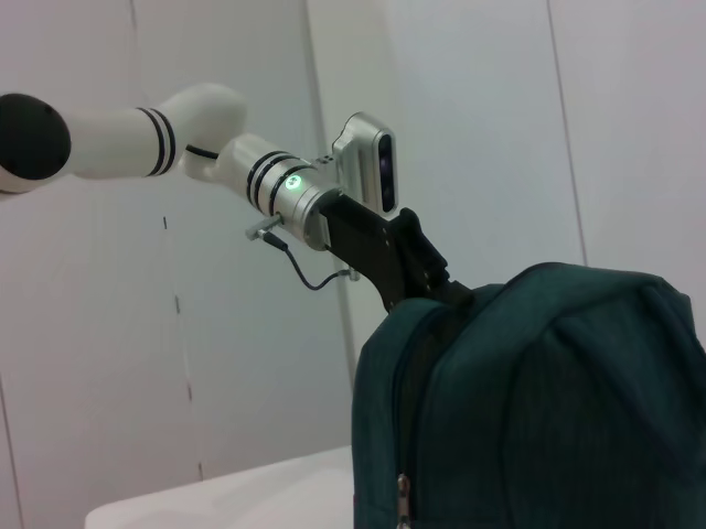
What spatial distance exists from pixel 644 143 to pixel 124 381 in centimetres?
98.6

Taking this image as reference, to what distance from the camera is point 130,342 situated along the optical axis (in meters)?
1.24

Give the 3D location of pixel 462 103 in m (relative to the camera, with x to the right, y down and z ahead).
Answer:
(0.130, -0.208, 0.854)

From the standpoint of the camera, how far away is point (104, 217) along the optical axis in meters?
1.23

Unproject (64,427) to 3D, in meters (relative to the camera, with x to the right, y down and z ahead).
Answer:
(-0.537, 0.293, 1.225)

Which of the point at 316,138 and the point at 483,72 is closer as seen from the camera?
the point at 483,72

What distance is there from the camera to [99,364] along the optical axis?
4.038 feet

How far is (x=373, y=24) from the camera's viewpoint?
3.416ft

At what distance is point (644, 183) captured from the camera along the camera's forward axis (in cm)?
62.7

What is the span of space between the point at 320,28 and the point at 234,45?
0.17 meters

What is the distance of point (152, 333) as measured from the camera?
4.075 feet

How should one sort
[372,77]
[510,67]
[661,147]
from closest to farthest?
1. [661,147]
2. [510,67]
3. [372,77]

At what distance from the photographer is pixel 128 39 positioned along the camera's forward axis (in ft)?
4.00

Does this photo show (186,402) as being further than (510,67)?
Yes

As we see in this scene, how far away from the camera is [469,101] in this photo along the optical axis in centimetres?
84.2

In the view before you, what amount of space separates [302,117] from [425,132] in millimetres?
396

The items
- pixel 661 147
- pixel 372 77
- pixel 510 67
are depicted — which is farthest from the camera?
pixel 372 77

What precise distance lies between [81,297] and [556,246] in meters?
0.88

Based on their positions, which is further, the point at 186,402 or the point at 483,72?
the point at 186,402

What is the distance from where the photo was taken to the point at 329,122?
1237 mm

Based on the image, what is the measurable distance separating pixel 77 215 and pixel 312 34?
1.787 ft

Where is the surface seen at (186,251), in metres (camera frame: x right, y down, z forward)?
(-0.324, -0.027, 1.248)

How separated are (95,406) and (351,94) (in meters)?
0.73
